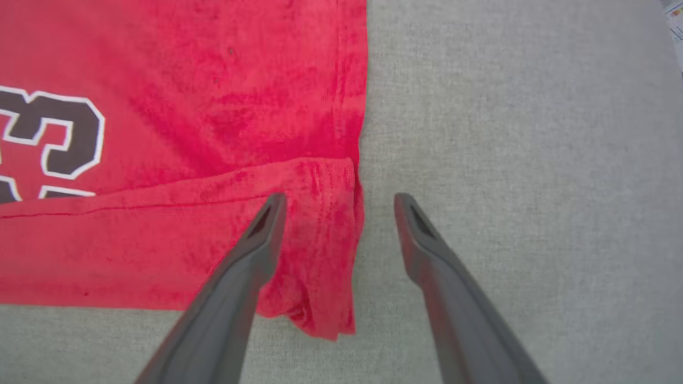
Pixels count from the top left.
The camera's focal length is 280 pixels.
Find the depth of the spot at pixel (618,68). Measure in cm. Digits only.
17.3

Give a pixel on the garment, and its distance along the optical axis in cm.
(203,99), 14.5 cm

